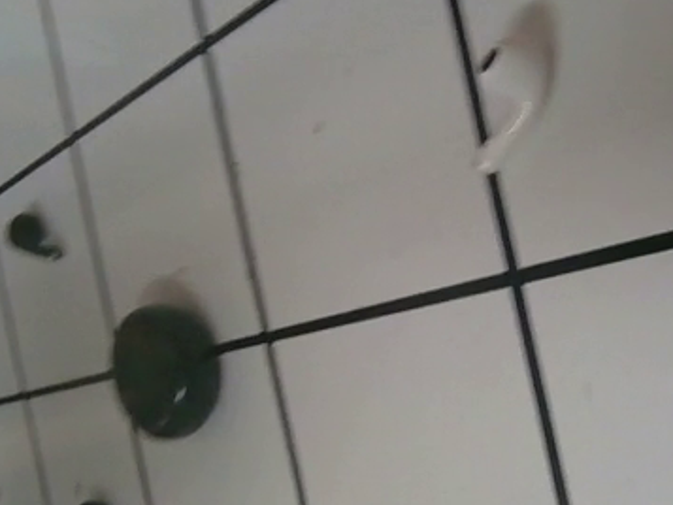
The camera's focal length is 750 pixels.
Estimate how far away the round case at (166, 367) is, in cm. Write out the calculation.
Real size ≈ 4.8 cm
Endpoints: (166, 302), (166, 438)
Apparent size = 438 - 302 = 136 px
Distance = focal length · real size / apparent size = 750 · 4.8 / 136 = 26.5 cm
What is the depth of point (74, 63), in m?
0.30
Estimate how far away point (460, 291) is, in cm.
19.5
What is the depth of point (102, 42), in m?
0.29
